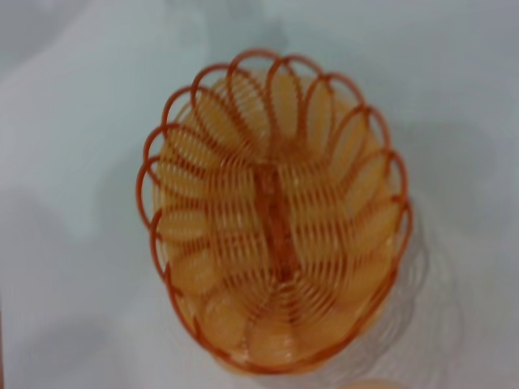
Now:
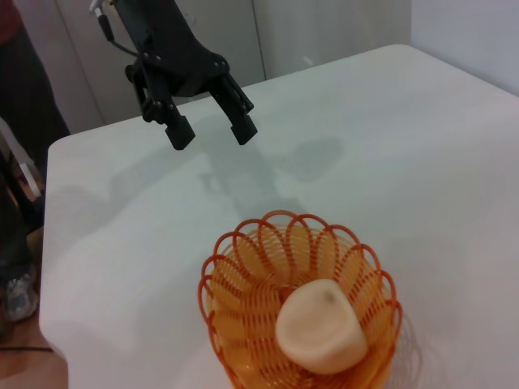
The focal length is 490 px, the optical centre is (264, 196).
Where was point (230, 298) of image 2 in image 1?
[188, 181]
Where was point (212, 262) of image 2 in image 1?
[160, 135]
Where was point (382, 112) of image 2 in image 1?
out of view
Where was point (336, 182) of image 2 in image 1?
out of view
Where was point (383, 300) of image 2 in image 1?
[388, 194]
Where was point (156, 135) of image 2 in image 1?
out of view
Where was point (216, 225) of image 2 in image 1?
[180, 56]
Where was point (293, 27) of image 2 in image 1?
out of view
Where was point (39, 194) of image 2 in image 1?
out of view
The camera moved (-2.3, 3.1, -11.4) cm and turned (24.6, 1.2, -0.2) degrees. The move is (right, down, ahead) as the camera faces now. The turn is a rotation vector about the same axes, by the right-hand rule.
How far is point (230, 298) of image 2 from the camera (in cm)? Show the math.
Same point in image 1: (188, 181)
Lens distortion: small
Without the rotation = (188, 181) rotated by (-24.6, -1.2, 0.2) degrees = (170, 402)
Disparity in y = 402 - 298 = 104 px
Pixels from centre = 402 - 196 = 206 px
Depth = (focal length * move down - pixels from centre * move ahead) / disparity = (490 * 3.1 - 206 * (-11.4)) / 104 = (1519 - (-2348.4)) / 104 = 3867.4 / 104 = 37.2 cm
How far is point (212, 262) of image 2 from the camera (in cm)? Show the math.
Same point in image 1: (160, 135)
Lens distortion: small
Without the rotation = (160, 135) rotated by (-24.6, -1.2, 0.2) degrees = (144, 350)
Disparity in y = 350 - 262 = 88 px
Pixels from centre = 350 - 196 = 154 px
Depth = (focal length * move down - pixels from centre * move ahead) / disparity = (490 * 3.1 - 154 * (-11.4)) / 88 = (1519 - (-1755.6)) / 88 = 3274.6 / 88 = 37.2 cm
